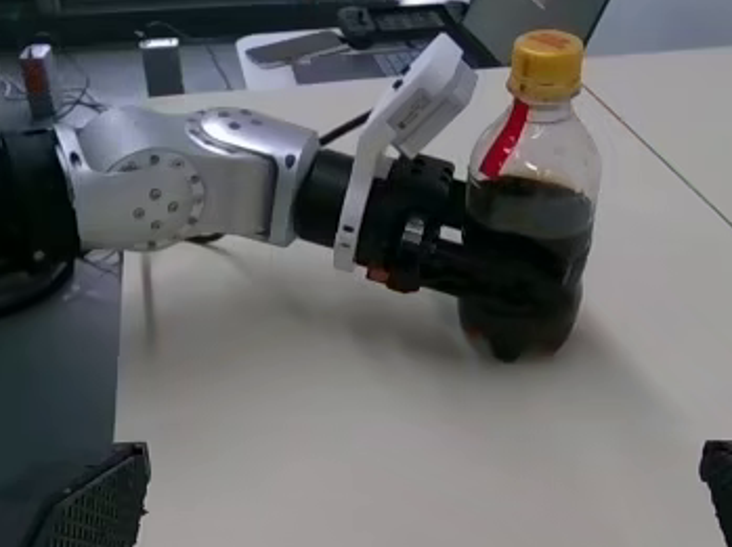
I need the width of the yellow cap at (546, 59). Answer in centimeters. 3.0 cm
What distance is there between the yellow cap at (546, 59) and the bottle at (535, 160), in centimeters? Just about 4.3 cm.
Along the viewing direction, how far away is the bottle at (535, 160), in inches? I'd say 14.7 in.
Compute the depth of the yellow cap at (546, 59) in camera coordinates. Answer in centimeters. That's 35.1 cm.
